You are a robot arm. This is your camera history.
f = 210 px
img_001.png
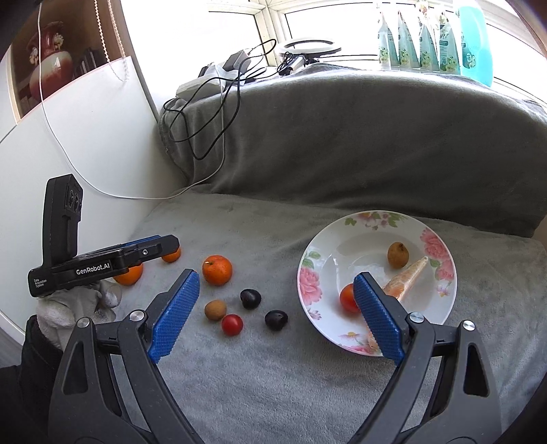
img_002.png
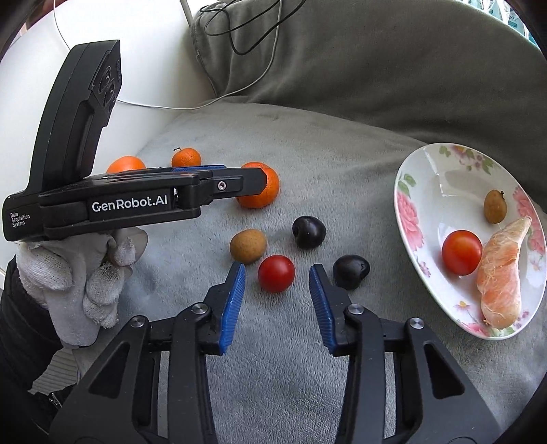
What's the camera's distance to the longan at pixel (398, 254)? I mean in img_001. 8.1 inches
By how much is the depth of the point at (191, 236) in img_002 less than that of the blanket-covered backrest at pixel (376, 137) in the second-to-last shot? 2.3 inches
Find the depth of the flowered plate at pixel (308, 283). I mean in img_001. 8.3 inches
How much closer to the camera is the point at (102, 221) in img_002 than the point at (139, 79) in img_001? 11.1 inches
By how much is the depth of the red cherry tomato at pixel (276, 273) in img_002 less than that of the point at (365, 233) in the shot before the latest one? 4.8 inches
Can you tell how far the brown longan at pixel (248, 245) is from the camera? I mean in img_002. 5.7 inches
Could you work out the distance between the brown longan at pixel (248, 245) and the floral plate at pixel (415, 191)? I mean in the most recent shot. 5.3 inches
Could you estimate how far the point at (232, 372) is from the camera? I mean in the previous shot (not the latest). 6.8 inches
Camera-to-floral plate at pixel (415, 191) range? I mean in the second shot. 5.4 inches
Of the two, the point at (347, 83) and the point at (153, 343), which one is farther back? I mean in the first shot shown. The point at (347, 83)
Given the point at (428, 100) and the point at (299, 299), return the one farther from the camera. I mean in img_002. The point at (428, 100)
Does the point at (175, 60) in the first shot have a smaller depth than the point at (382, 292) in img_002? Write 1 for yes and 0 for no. 0
